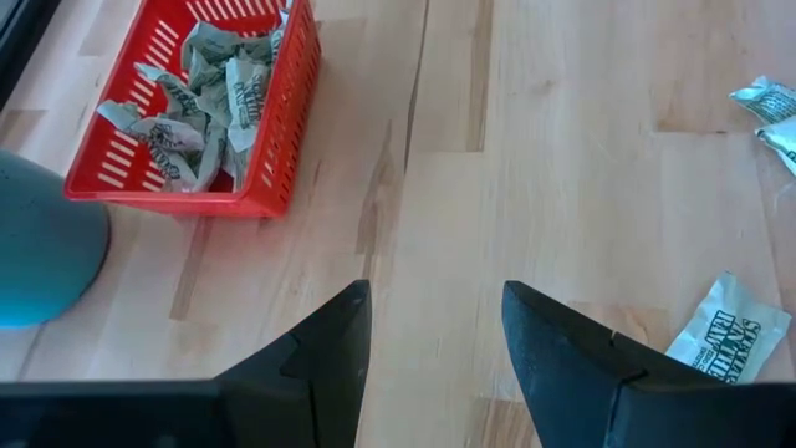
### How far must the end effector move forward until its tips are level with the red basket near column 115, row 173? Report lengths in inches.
5.1

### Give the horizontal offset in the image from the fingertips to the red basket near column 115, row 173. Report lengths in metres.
left 0.176

